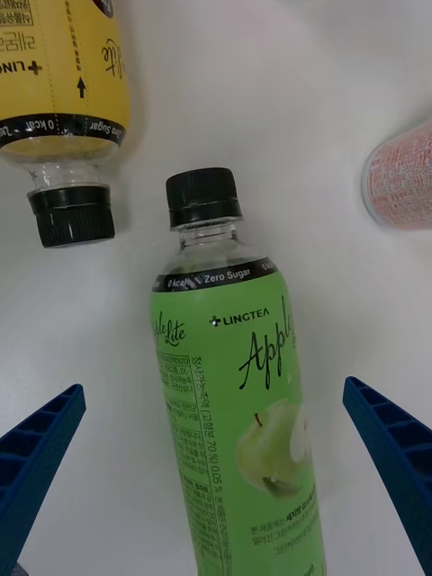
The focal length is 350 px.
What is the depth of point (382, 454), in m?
0.109
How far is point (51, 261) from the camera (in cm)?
17.9
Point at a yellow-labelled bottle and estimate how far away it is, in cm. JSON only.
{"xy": [67, 81], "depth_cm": 11.8}
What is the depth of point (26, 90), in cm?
11.5
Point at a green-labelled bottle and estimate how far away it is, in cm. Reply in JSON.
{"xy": [234, 396], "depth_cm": 13.4}
